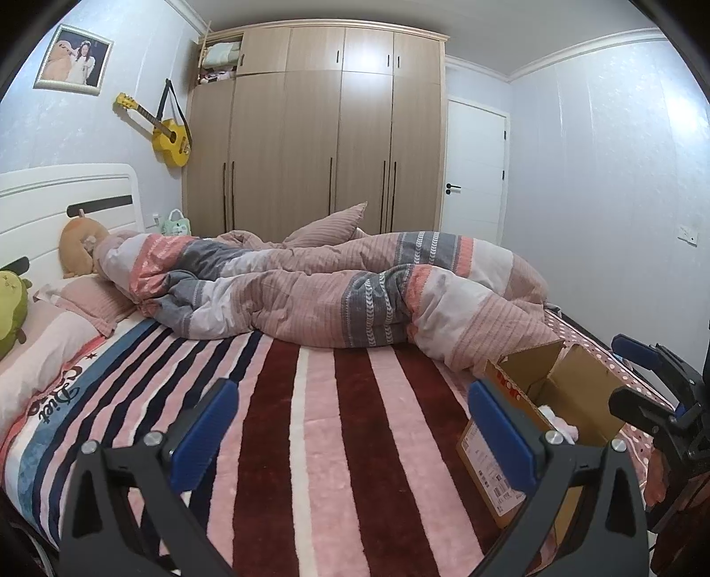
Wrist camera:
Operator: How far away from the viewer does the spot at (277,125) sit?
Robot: About 174.3 centimetres
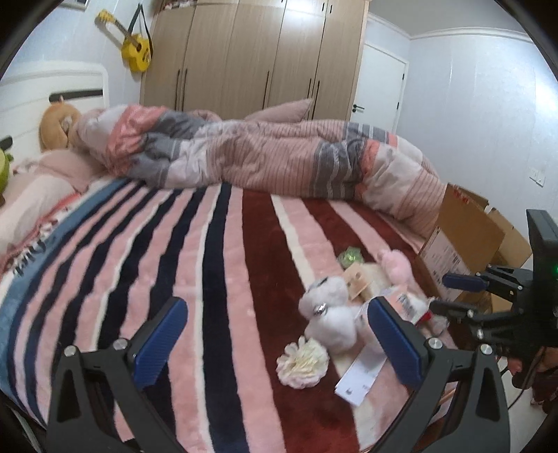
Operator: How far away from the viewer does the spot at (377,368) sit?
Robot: About 19.1 centimetres
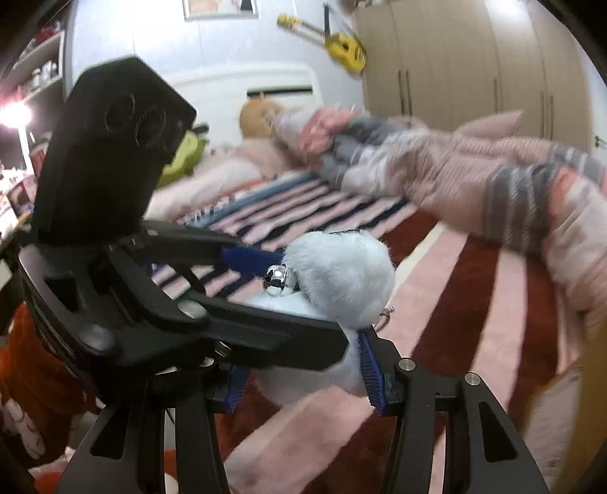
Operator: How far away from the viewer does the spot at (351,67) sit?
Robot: About 152.3 centimetres
